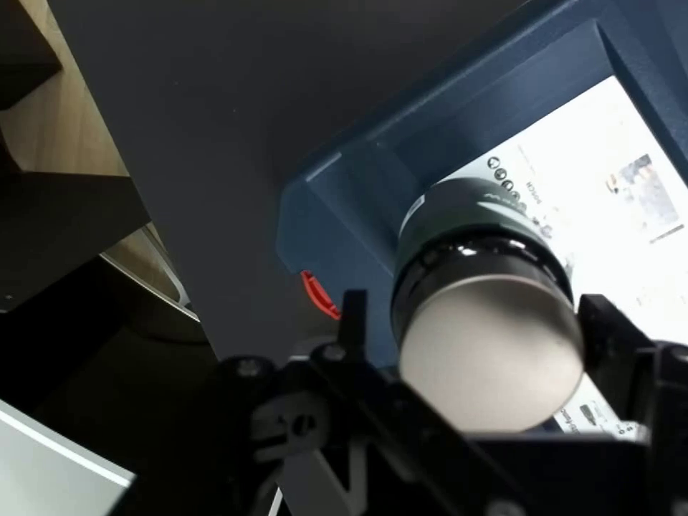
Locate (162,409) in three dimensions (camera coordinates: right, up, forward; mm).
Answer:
(-420, -353, 1255)

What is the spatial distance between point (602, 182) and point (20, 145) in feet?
4.241

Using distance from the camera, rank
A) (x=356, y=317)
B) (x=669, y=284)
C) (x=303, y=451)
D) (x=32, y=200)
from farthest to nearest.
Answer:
(x=32, y=200) > (x=669, y=284) > (x=356, y=317) > (x=303, y=451)

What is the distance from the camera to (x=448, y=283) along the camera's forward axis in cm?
15.6

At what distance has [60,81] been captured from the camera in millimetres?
1143

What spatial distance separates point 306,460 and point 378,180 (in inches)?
11.02

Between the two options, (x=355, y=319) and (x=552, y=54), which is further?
(x=552, y=54)

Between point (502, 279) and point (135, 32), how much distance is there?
0.979 ft

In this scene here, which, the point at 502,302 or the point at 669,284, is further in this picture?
the point at 669,284

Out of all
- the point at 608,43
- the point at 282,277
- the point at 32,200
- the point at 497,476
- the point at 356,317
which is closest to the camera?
the point at 497,476

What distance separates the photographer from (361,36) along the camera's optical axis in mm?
319

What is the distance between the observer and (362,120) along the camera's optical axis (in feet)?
0.908

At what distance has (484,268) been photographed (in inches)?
6.13

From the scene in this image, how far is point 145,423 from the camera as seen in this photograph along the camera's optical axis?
3.993ft

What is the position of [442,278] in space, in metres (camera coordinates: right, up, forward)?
(0.031, -0.006, 0.161)

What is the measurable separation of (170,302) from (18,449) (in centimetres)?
42.8

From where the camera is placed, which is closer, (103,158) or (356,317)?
(356,317)

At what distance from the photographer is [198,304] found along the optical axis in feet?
1.319

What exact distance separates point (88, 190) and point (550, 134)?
1035 millimetres

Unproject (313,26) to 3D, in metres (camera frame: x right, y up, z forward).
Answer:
(-0.018, 0.140, 0.321)

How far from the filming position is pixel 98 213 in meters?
0.938

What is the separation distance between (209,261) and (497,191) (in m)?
0.231

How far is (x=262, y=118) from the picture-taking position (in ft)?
1.134
